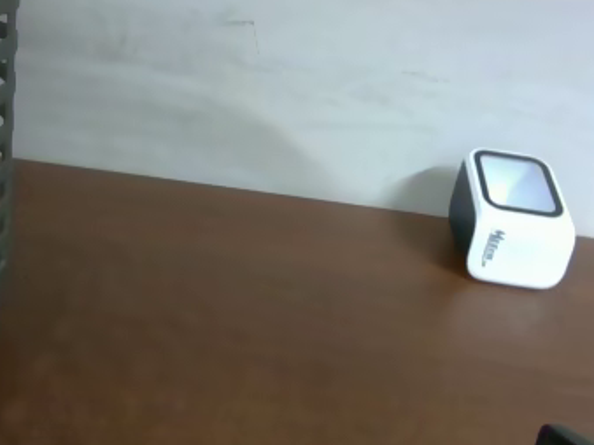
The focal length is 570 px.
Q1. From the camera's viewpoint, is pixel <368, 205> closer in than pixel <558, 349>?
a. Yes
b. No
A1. b. No

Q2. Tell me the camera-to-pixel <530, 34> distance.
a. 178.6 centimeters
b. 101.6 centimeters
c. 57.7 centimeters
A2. c. 57.7 centimeters

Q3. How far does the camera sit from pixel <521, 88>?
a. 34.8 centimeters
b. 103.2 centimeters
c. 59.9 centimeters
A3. c. 59.9 centimeters

